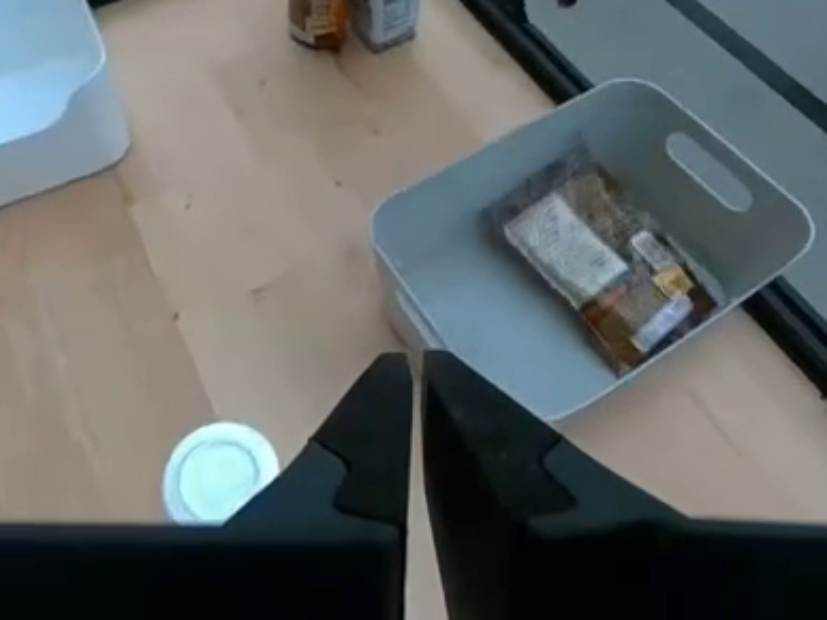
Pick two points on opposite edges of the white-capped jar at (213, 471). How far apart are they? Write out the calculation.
True span ≈ 4.3 cm
Endpoints: (166, 514), (257, 433)
Span in the image = sqrt((257 - 166)^2 + (514 - 433)^2) = 122 px
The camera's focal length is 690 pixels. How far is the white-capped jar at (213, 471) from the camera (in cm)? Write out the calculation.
Depth = focal length * true span / span in the image = 690 * 4.3 / 122 = 24.3 cm
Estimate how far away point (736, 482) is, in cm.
35.1
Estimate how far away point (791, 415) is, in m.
0.37
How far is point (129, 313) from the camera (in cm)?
41.8
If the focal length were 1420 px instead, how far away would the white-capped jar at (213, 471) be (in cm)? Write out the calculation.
Depth = focal length * true span / span in the image = 1420 * 4.3 / 122 = 50.0 cm
